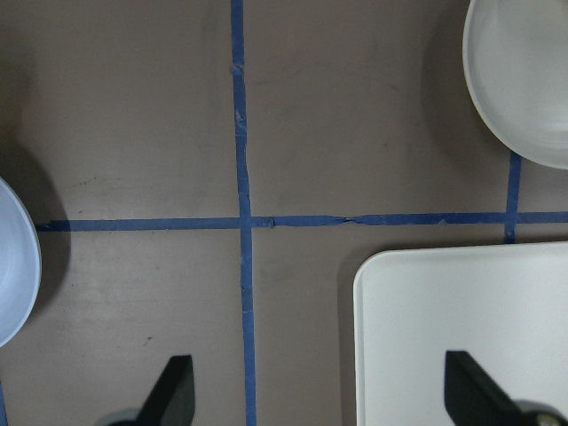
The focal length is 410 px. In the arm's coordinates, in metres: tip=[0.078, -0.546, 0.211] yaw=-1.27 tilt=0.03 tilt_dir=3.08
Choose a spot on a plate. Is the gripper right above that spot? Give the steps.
Plate: pixel (516, 39)
Spot straight below the gripper: (302, 250)
Offset right in the picture: about 0.178 m
Offset up in the picture: about 0.177 m
Picture right, in the arm's axes = (cos(yaw), sin(yaw)) = (cos(-1.27), sin(-1.27)) = (0.296, -0.955)
Picture up, in the arm's axes = (-sin(yaw), cos(yaw)) = (0.955, 0.296)
Move = offset right * picture right + offset up * picture up = 0.178 * (0.296, -0.955) + 0.177 * (0.955, 0.296) = (0.222, -0.118) m
Target = tip + move = (0.078, -0.546) + (0.222, -0.118) = (0.300, -0.664) m
Length of the move = sqrt(0.222^2 + (-0.118)^2) = 0.251 m
Lined up (within 0.02 m)? 0.251 >= 0.02, so no
